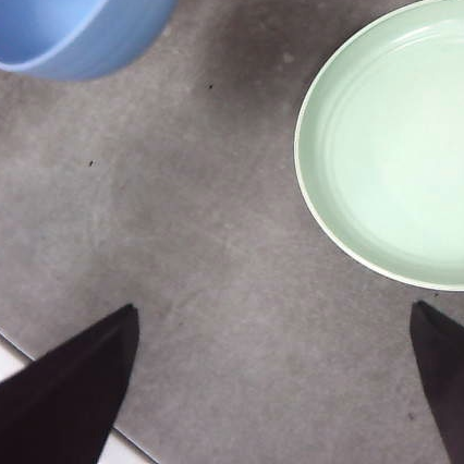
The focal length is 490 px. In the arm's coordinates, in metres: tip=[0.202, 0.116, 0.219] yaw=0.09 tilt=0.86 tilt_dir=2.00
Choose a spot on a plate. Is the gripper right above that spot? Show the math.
Plate: at (456, 142)
Going straight down, the gripper lands at: (392, 379)
Error right in the image: about 0.056 m
Error up in the image: about 0.145 m
Image right, in the arm's axes = (cos(yaw), sin(yaw)) = (cos(0.09), sin(0.09)) = (0.996, 0.090)
Image up, in the arm's axes = (-sin(yaw), cos(yaw)) = (-0.090, 0.996)
Move = error right * image right + error up * image up = 0.056 * (0.996, 0.090) + 0.145 * (-0.090, 0.996) = (0.043, 0.149) m
Goal = tip + move = (0.202, 0.116) + (0.043, 0.149) = (0.245, 0.265) m
Distance to move = sqrt(0.043^2 + 0.149^2) = 0.155 m
Lined up (within 0.02 m)? 0.155 >= 0.02, so no
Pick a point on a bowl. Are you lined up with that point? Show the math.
Bowl: at (82, 1)
Going straight down, the gripper lands at: (392, 379)
Error right in the image: about -0.152 m
Error up in the image: about 0.215 m
Image right, in the arm's axes = (cos(yaw), sin(yaw)) = (cos(0.09), sin(0.09)) = (0.996, 0.090)
Image up, in the arm's axes = (-sin(yaw), cos(yaw)) = (-0.090, 0.996)
Move = error right * image right + error up * image up = -0.152 * (0.996, 0.090) + 0.215 * (-0.090, 0.996) = (-0.171, 0.200) m
Goal = tip + move = (0.202, 0.116) + (-0.171, 0.200) = (0.031, 0.316) m
Distance to move = sqrt((-0.171)^2 + 0.200^2) = 0.263 m
Lined up (within 0.02 m)? 0.263 >= 0.02, so no
